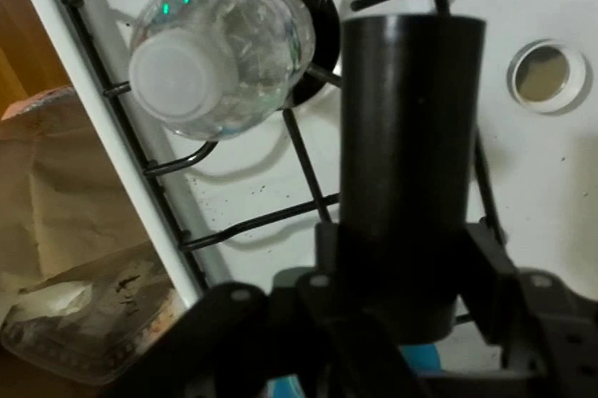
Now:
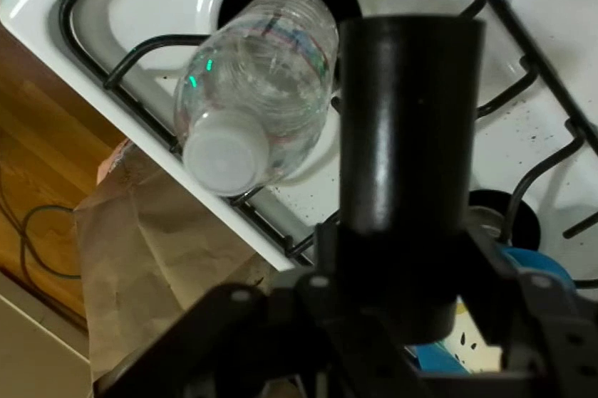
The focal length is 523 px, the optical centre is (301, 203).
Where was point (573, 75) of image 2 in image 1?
[500, 178]
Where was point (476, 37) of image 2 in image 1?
moved
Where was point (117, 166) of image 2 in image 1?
[30, 111]
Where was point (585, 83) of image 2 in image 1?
[507, 189]
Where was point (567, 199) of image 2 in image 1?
hidden
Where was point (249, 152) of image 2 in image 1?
[204, 78]
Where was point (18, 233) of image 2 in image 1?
out of view
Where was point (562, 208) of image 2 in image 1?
hidden
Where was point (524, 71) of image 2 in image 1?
hidden
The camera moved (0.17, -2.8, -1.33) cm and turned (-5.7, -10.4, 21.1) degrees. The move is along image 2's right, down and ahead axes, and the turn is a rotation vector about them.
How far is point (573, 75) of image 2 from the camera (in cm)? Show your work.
In image 1: (500, 178)
Lens distortion: small
Without the rotation = (500, 178) rotated by (5.7, 10.4, -21.1) degrees = (585, 25)
Disparity in y = 25 - 75 = -50 px
Pixels from centre = 25 - 203 = -178 px
Depth = (focal length · move down - pixels from centre · move ahead) / disparity = (523 · (-2.8) - (-178) · (-1.33)) / (-50) = (-1464.4 - 236.74) / (-50) = -1701.14 / (-50) = 34.0 cm
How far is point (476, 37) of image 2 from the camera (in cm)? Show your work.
In image 1: it moved, so can't triangulate
Depth ≈ 13.4 cm
